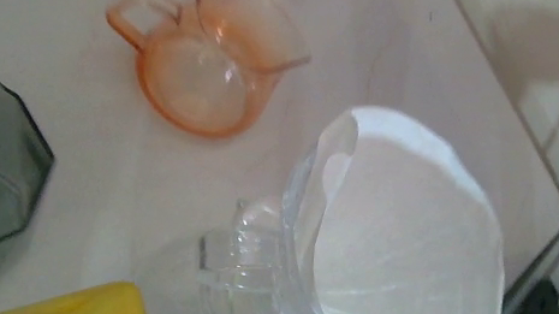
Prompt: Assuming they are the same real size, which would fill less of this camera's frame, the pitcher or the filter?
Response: the pitcher

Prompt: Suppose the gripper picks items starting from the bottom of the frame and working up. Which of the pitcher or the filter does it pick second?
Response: the pitcher

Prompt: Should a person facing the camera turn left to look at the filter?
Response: yes

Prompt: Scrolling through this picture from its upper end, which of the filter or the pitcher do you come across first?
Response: the pitcher

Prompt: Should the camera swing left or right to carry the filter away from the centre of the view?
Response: left

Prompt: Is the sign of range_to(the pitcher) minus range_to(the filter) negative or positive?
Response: positive

